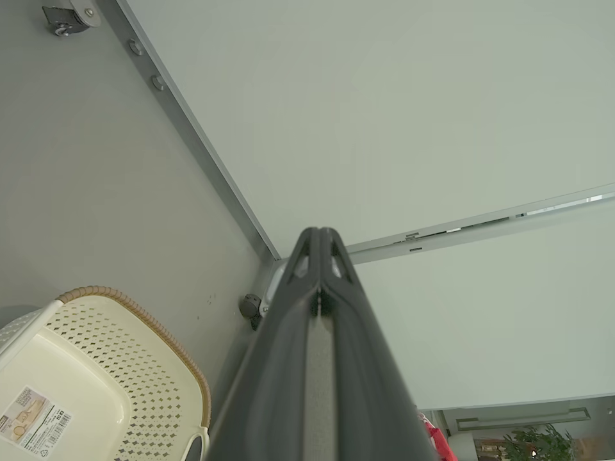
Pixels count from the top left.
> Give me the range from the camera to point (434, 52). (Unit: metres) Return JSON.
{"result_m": 0.590}
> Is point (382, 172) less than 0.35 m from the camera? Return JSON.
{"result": false}
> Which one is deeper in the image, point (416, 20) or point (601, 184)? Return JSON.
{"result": "point (601, 184)"}
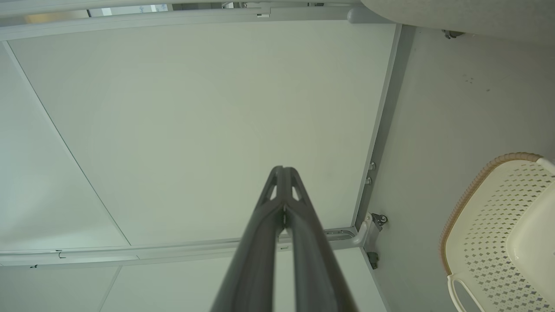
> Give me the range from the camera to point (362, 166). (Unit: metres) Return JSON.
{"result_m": 0.922}
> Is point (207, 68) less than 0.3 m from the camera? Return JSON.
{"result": false}
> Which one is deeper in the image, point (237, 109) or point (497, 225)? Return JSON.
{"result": "point (237, 109)"}
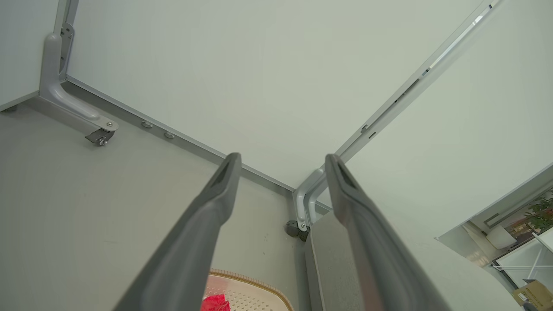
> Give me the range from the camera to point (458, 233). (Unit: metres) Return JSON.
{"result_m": 3.099}
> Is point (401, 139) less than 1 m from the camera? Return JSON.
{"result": true}
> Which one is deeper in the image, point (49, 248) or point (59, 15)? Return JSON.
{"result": "point (59, 15)"}
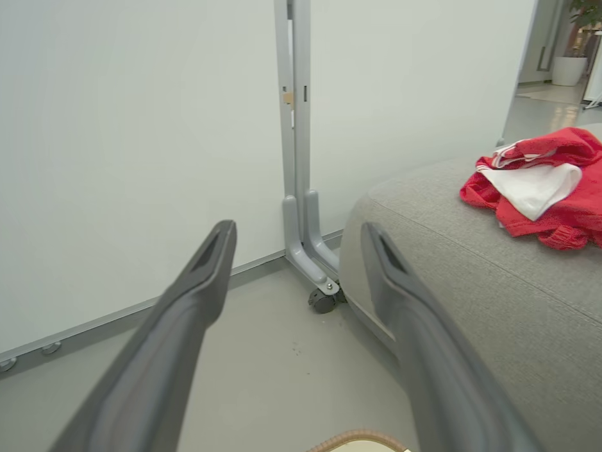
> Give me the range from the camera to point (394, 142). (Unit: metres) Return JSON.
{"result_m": 0.938}
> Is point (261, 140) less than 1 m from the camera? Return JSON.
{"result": true}
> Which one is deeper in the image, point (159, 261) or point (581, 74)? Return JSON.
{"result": "point (581, 74)"}
